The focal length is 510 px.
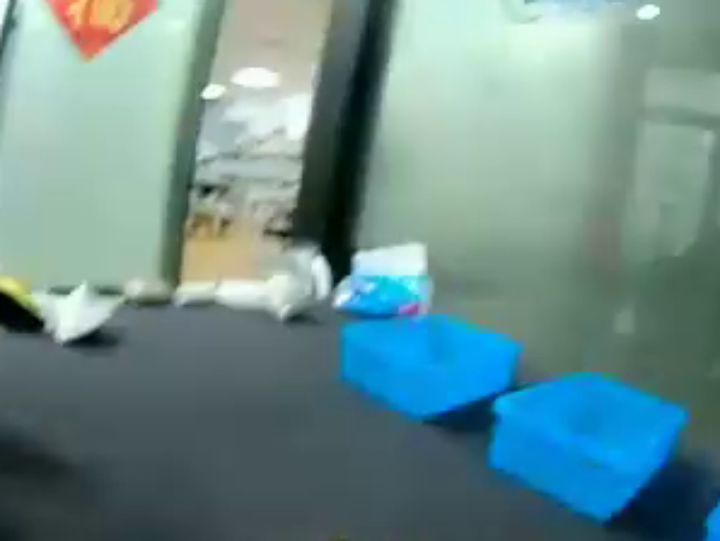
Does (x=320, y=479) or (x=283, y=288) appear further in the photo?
(x=283, y=288)

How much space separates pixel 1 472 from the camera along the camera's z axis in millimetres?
240

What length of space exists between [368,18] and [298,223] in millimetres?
436

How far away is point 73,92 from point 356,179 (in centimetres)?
114.8

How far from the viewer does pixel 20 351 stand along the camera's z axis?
0.418m

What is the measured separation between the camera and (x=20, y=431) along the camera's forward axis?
29.1cm

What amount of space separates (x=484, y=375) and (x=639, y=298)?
23.5 centimetres

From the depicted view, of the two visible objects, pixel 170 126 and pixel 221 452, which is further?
pixel 170 126

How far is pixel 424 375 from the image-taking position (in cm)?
42.9

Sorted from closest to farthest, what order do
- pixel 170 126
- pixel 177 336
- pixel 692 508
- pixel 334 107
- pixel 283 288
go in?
pixel 692 508 < pixel 177 336 < pixel 283 288 < pixel 334 107 < pixel 170 126

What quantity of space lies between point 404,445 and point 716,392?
0.378 meters

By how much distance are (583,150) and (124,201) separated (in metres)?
1.505

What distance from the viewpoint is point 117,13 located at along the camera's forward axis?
1.450 metres

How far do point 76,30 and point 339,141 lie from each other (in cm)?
116.8

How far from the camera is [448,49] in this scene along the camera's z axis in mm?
805

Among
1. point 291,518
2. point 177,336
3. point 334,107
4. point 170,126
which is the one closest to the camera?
point 291,518

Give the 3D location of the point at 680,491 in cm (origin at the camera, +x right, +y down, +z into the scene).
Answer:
(27.0, 18.1, 34.0)

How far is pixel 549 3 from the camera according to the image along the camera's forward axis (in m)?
0.644

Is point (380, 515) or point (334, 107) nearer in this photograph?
point (380, 515)

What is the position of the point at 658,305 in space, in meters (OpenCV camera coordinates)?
(0.352, 0.036, 0.532)

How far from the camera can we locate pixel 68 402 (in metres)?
0.350

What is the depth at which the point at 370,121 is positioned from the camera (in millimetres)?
959

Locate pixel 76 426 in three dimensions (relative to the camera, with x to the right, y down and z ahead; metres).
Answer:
(-0.207, 0.109, 0.318)
